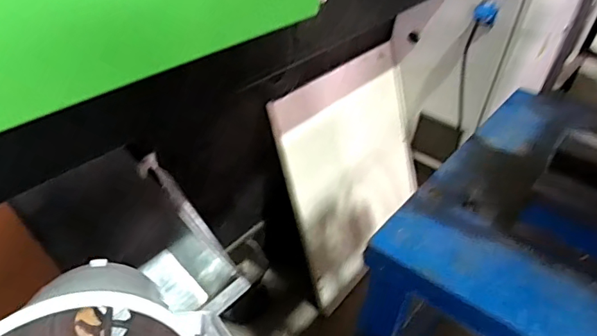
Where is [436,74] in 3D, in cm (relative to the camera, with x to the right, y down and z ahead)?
(39.0, -26.5, 136.1)

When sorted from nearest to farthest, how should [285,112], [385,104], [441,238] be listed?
[441,238] → [285,112] → [385,104]

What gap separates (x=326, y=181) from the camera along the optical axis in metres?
1.23

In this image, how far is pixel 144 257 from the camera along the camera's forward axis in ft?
3.31

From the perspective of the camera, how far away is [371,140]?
54.49 inches

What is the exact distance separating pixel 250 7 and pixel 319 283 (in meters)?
0.82

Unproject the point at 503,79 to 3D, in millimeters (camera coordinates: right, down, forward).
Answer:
(542, -235, 1274)

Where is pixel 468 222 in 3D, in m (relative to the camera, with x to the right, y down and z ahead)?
(0.220, 0.070, 0.626)

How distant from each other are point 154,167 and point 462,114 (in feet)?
2.76

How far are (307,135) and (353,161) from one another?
210mm

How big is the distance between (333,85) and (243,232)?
439mm

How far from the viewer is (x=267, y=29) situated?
640mm

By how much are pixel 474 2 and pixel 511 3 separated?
0.296ft

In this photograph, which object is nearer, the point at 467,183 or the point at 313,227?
the point at 467,183

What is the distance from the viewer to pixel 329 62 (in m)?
1.18

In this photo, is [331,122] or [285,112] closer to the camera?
[285,112]

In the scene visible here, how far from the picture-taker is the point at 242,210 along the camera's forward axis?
1198 millimetres

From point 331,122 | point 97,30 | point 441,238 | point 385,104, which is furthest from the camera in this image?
point 385,104

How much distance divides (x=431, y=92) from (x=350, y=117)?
0.916 feet

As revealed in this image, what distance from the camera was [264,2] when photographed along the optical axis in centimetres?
61.2

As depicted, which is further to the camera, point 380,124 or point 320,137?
point 380,124

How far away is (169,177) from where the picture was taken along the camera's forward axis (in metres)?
0.88

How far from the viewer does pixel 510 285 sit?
0.55 meters
